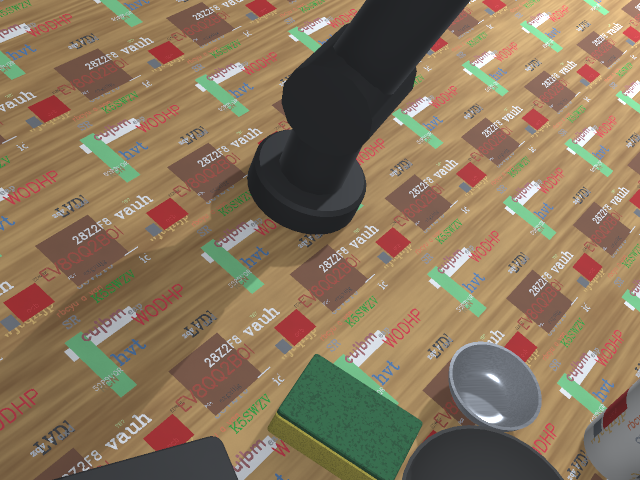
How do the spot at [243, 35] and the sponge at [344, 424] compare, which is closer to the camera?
the sponge at [344, 424]
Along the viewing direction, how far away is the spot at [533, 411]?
82.8 centimetres
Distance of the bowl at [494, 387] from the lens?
85.9 centimetres
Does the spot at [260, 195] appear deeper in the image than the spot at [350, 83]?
yes
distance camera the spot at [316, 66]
78.3 centimetres
